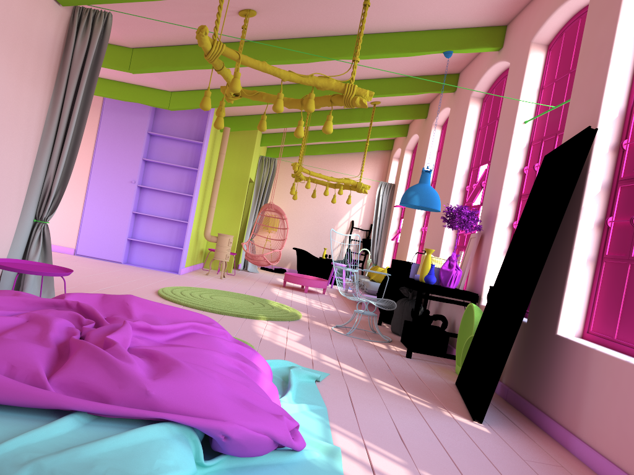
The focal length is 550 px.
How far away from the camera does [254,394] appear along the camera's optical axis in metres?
2.67

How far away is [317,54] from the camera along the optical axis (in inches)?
266

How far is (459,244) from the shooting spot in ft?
25.7

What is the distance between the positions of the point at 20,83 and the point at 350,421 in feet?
12.1

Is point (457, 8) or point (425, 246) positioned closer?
point (457, 8)

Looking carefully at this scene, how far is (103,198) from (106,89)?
187cm

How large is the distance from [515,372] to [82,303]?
3.53 m

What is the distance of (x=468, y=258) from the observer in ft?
20.7

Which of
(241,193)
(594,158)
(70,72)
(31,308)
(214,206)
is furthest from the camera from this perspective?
(241,193)

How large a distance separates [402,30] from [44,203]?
4538 millimetres

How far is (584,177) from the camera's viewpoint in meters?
4.18

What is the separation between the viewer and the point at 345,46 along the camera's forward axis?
22.2 ft

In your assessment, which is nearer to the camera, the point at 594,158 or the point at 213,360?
the point at 213,360

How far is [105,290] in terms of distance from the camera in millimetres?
6460

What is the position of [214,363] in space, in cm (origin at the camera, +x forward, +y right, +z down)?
(275, -51, 60)

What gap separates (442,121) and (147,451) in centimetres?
920

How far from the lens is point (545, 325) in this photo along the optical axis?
4.36 m

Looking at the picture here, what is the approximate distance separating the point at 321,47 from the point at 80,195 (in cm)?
520

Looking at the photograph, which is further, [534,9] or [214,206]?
[214,206]

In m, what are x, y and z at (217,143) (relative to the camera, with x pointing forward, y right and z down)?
(10.78, -1.95, -1.98)

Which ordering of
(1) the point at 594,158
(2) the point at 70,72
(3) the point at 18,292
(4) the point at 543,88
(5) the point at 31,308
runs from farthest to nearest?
(4) the point at 543,88, (2) the point at 70,72, (1) the point at 594,158, (3) the point at 18,292, (5) the point at 31,308

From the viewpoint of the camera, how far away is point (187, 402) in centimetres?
223

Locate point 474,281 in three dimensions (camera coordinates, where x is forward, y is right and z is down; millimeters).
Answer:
(6231, 1788, 423)
